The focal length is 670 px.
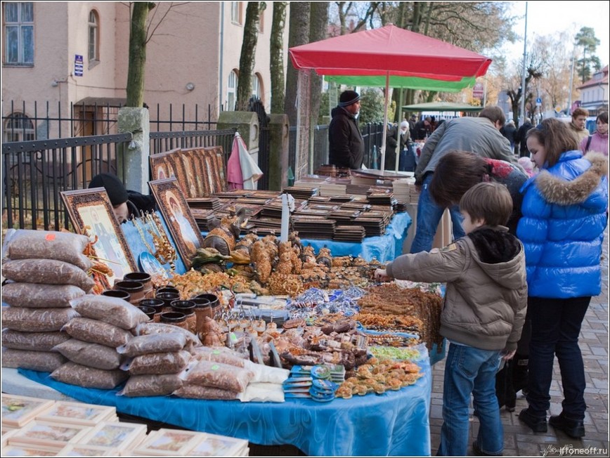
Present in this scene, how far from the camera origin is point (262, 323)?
373cm

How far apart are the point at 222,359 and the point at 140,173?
3.40 m

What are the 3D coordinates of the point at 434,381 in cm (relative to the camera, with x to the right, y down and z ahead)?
(109, 128, 568)

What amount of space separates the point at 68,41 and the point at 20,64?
5.83 feet

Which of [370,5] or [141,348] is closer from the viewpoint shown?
[141,348]

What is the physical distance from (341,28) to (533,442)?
2539 centimetres

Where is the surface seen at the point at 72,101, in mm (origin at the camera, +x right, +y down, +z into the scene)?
(-6332, -3467, 18313)

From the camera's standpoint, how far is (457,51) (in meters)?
8.23

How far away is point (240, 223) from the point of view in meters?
5.86

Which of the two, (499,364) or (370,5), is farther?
(370,5)

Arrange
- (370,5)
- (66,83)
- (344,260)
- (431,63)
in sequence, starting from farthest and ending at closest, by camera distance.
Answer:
1. (370,5)
2. (66,83)
3. (431,63)
4. (344,260)

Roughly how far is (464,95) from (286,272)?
59277 mm

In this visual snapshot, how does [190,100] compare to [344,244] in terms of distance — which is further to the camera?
[190,100]

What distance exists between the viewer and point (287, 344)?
3.41 metres

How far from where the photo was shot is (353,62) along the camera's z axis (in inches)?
333

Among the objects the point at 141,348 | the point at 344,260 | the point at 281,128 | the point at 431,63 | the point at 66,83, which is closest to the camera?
the point at 141,348

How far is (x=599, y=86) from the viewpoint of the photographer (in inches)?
2945

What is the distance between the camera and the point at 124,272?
429 cm

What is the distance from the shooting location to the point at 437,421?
479 centimetres

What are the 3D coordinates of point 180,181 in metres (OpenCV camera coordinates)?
(-1.22, -0.47, 6.63)

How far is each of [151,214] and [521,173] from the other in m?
2.72

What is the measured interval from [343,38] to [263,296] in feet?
17.2

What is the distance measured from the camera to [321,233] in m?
5.86
